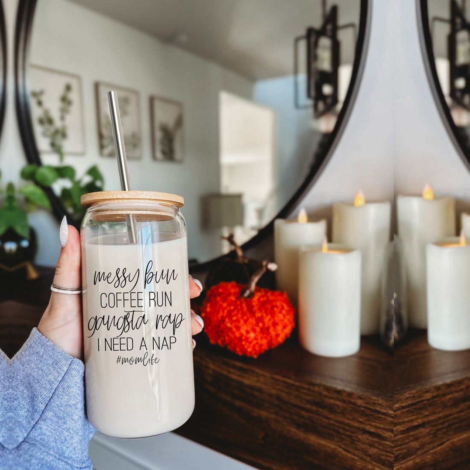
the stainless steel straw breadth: 0.7 cm
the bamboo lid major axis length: 7.3 cm
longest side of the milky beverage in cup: 17.8 cm
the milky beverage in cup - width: 7.8 cm
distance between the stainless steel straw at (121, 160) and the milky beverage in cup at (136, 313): 11.9 cm
